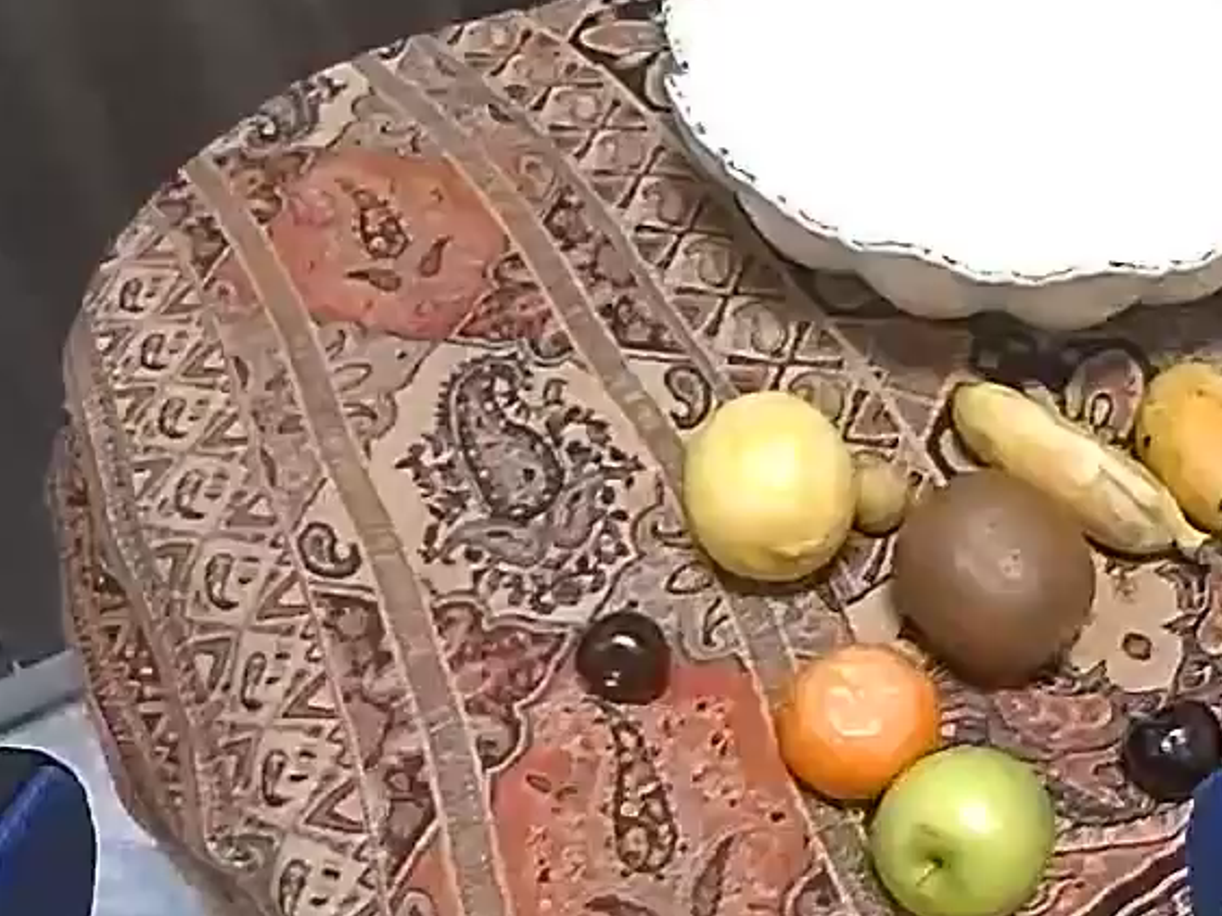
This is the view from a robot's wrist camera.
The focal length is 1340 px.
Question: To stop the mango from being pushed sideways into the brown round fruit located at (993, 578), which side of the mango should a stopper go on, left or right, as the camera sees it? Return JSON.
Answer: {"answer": "left"}

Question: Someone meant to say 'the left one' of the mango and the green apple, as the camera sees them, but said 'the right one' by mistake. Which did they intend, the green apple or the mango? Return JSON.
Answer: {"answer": "the green apple"}

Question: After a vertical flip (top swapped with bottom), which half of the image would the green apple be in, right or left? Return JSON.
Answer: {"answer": "right"}

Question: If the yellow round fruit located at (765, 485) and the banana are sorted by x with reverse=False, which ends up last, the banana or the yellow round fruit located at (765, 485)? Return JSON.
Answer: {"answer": "the banana"}

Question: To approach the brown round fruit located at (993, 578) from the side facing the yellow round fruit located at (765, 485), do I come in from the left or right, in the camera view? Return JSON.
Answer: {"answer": "left"}

